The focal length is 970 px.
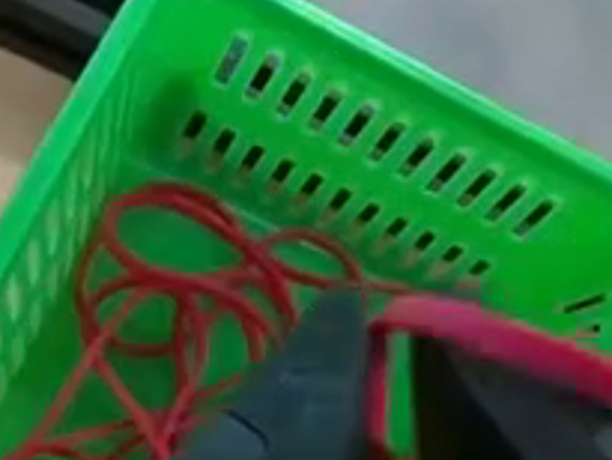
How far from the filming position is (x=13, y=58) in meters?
0.217

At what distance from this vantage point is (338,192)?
0.211 metres

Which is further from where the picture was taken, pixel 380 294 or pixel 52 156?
pixel 380 294

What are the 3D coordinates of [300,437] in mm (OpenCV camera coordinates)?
(0, 14, 69)

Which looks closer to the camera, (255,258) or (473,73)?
(255,258)

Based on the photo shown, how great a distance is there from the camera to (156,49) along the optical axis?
0.602 ft

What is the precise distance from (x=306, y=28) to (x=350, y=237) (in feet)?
0.189

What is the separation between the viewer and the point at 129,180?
210 millimetres

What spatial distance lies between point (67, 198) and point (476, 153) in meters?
0.080

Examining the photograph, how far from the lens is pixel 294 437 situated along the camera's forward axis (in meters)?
0.069

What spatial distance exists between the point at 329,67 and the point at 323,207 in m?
0.041

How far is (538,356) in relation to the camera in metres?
0.084

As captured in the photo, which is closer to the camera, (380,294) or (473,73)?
(380,294)

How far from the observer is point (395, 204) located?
20.8cm

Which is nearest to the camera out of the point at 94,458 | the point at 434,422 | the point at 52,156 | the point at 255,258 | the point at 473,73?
the point at 434,422

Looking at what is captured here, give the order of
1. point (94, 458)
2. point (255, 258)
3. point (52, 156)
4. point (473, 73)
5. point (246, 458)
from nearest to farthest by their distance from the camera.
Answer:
point (246, 458) < point (52, 156) < point (94, 458) < point (255, 258) < point (473, 73)

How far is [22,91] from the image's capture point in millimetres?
215

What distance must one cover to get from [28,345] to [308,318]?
10.7 centimetres

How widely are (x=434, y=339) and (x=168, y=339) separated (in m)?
0.121

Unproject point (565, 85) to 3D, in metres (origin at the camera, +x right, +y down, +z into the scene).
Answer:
(0.409, -0.229, 1.512)

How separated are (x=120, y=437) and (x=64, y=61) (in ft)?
0.277

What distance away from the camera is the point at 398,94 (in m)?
0.186

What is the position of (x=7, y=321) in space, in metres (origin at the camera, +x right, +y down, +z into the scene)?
(-0.048, 0.014, 0.157)
